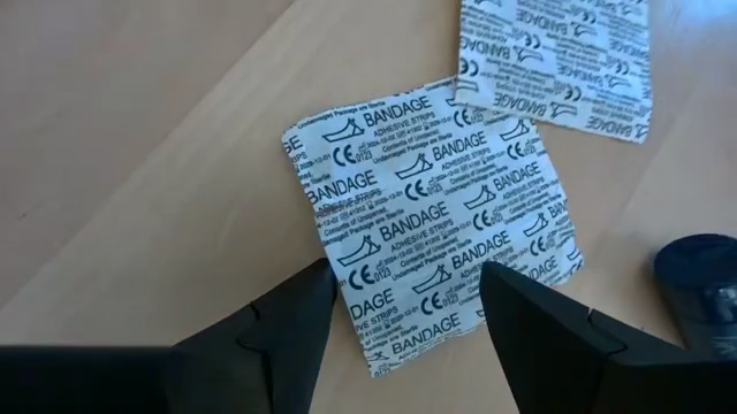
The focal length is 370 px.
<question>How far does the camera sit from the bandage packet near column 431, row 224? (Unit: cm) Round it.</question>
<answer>11 cm or so.</answer>
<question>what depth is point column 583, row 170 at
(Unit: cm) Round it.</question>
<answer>Looks like 13 cm.</answer>
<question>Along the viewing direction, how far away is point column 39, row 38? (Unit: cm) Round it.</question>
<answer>8 cm from the camera.</answer>
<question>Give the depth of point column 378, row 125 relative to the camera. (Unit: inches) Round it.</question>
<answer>Close to 4 in.</answer>
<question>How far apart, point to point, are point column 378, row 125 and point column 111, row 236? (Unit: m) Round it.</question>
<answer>I'd say 0.07 m.</answer>
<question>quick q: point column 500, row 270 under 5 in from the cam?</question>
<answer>Yes.</answer>
